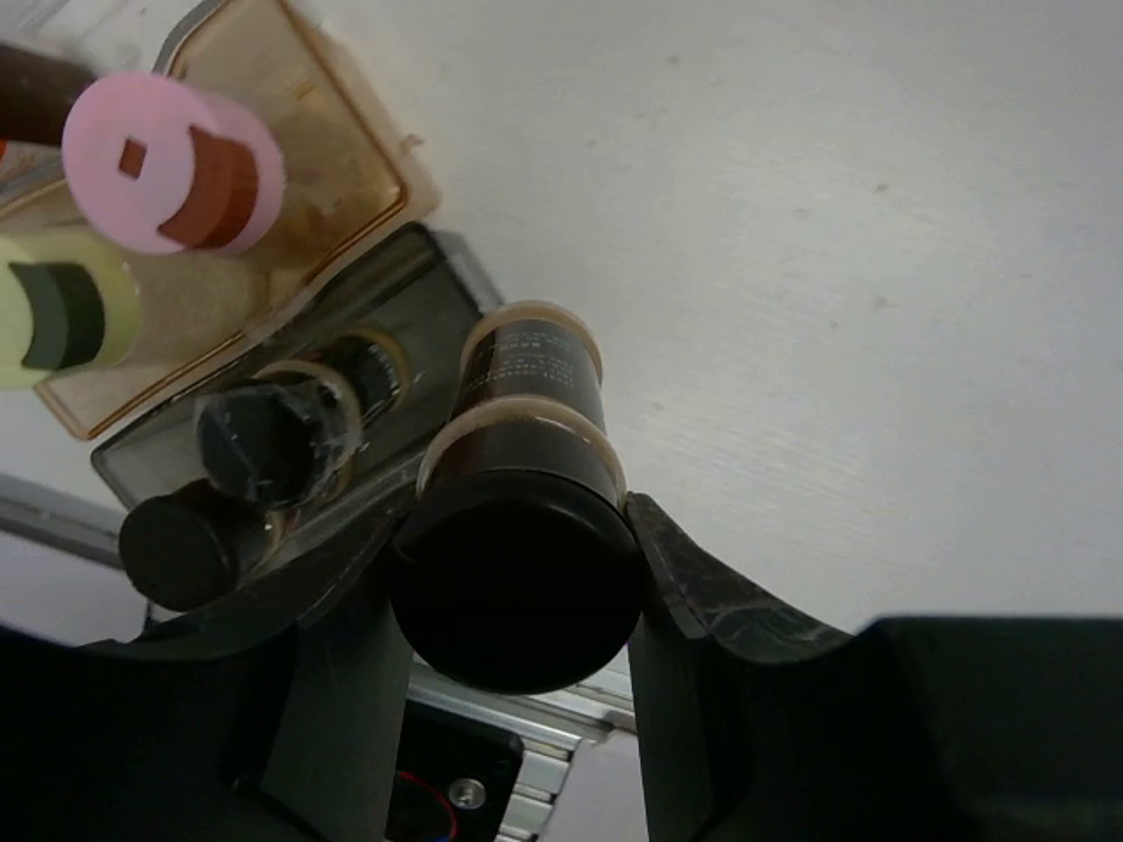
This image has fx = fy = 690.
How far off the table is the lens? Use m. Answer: 0.294 meters
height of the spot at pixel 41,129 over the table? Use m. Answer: 0.046 meters
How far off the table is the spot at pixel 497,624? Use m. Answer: 0.196 meters
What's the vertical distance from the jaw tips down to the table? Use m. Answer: 0.156 meters
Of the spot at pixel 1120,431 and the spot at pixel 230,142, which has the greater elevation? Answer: The spot at pixel 230,142
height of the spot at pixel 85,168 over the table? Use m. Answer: 0.111 meters
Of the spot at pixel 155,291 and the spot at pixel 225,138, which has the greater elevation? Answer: The spot at pixel 225,138
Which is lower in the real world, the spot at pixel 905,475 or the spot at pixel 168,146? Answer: The spot at pixel 905,475
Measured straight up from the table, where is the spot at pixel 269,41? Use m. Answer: 0.064 meters
